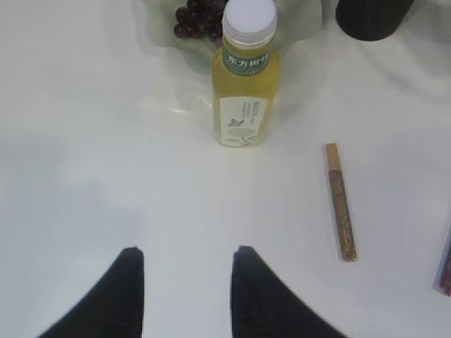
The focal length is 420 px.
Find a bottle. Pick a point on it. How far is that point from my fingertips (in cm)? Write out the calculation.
Where the fingertips would meet: pixel (187, 276), depth ≈ 12.0 cm
Bottle: pixel (245, 69), depth ≈ 34.9 cm
Forward = object depth - fingertip depth = 34.9 - 12.0 = 22.9 cm
Right of the fingertips ≈ 5.3 cm
Down from the fingertips ≈ -11.3 cm
Total distance = √(forward² + right² + down²) = √(22.9² + 5.3² + (-11.3)²) = 26.1 cm
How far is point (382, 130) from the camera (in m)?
0.48
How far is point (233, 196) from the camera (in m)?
0.47
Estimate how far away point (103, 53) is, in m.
0.55
